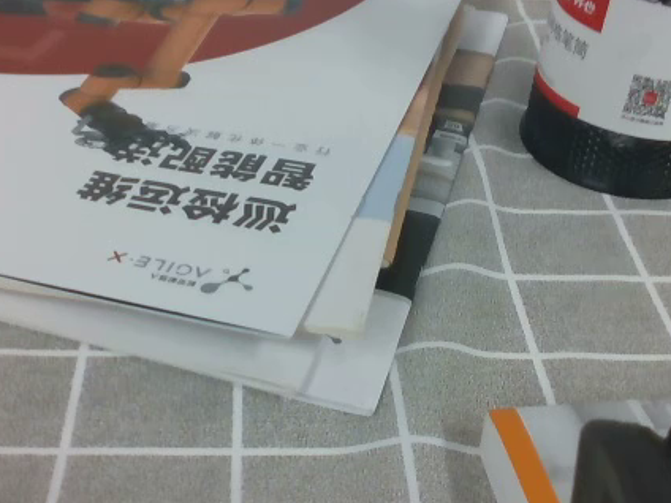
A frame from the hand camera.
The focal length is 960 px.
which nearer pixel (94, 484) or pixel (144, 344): Pixel (94, 484)
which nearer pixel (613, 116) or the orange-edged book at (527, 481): The orange-edged book at (527, 481)
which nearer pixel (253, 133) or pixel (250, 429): Pixel (250, 429)
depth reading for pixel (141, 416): 281 mm
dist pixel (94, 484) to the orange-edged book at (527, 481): 117 mm
